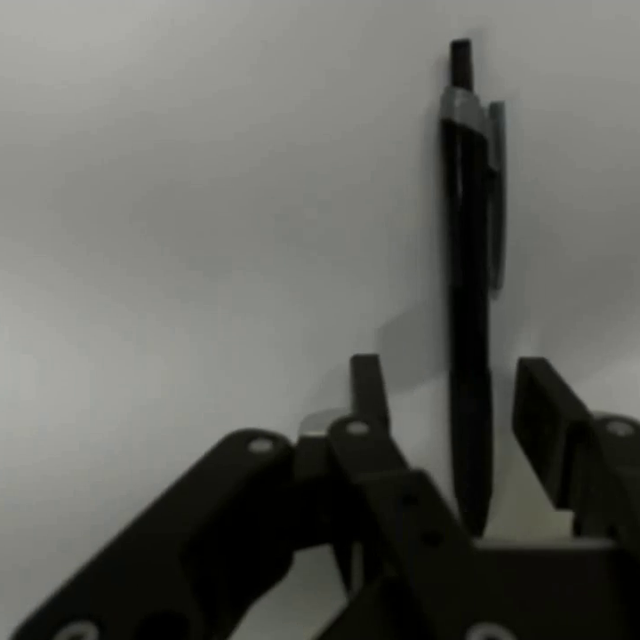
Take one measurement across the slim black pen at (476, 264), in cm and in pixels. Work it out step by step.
True size ≈ 13.5 cm
Edges: (469, 40), (485, 526)
Size in the image = sqrt((485 - 469)^2 + (526 - 40)^2) = 486 px
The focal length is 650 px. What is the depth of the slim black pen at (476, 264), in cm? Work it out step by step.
Depth = focal length * true size / size in the image = 650 * 13.5 / 486 = 18.1 cm
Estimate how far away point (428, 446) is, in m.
0.189
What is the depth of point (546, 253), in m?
0.168
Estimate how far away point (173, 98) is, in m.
0.151
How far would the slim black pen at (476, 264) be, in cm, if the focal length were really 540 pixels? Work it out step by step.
Depth = focal length * true size / size in the image = 540 * 13.5 / 486 = 15.0 cm
